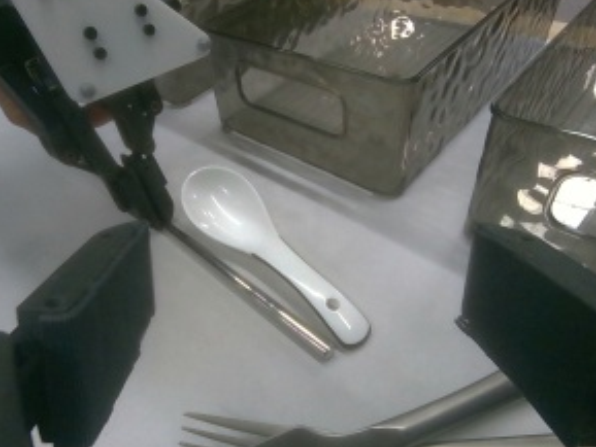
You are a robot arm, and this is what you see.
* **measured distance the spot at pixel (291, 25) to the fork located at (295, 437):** 301 millimeters.
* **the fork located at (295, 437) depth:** 172 millimeters.
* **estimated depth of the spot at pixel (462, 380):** 190 millimeters.
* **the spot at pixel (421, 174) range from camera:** 283 millimeters.
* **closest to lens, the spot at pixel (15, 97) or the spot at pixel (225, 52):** The spot at pixel (15, 97).
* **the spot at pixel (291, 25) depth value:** 354 millimeters.
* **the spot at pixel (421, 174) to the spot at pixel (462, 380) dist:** 133 millimeters.
